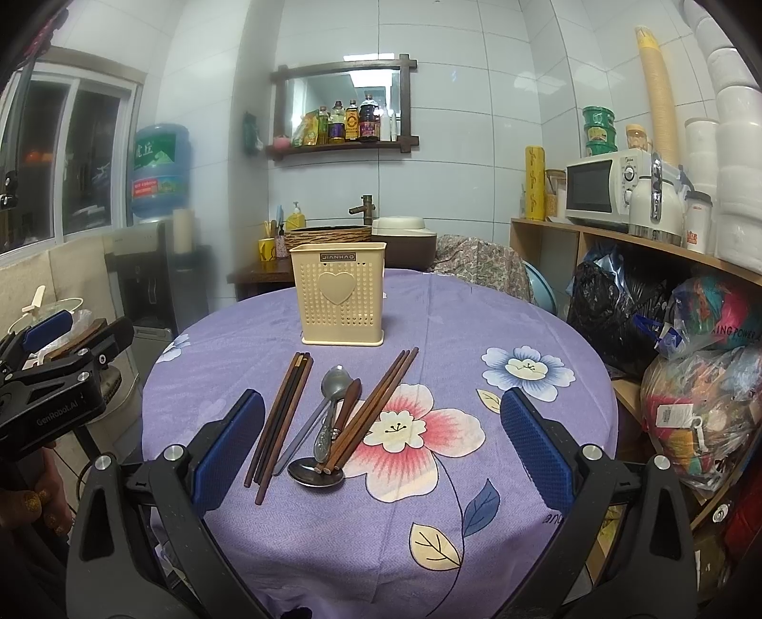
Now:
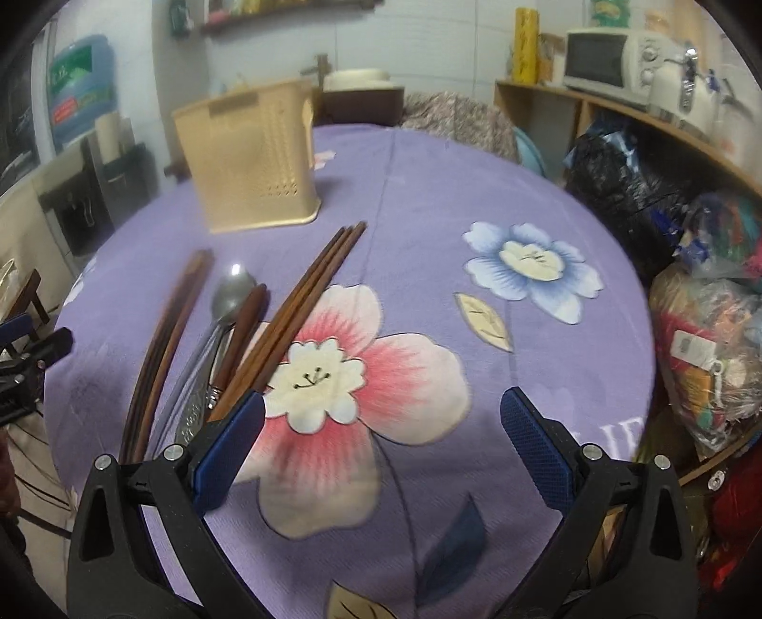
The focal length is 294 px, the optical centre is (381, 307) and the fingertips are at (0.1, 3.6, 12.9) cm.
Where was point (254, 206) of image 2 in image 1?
[341, 329]
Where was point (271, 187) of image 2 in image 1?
[355, 318]
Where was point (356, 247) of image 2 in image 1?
[414, 363]
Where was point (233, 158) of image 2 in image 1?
[332, 293]
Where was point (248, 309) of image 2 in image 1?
[352, 392]
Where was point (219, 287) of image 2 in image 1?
[327, 377]
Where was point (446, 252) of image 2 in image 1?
[471, 368]
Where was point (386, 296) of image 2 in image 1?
[435, 391]
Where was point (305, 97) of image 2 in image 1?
[384, 257]
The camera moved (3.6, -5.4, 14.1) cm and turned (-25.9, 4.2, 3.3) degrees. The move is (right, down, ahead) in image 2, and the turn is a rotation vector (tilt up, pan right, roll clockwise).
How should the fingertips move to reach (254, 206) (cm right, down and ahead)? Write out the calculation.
Match in image 1: (341, 329)
Lens distortion: too large to triangulate
Estimated depth ≈ 27.9 cm
Right of the camera ≈ -13.6 cm
Down from the camera ≈ -10.8 cm
From the fingertips = (right, down, depth) - fingertips = (-13.6, -10.8, 27.9) - (0.1, 3.6, 12.9) = (-13.7, -14.4, 15.0) cm
Between the fingers? no
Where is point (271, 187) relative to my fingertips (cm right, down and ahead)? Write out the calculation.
Match in image 1: (355, 318)
Lens distortion: too large to triangulate
Estimated depth ≈ 26.5 cm
Right of the camera ≈ -11.2 cm
Down from the camera ≈ -12.2 cm
From the fingertips = (right, down, depth) - fingertips = (-11.2, -12.2, 26.5) - (0.1, 3.6, 12.9) = (-11.3, -15.8, 13.6) cm
Between the fingers? no
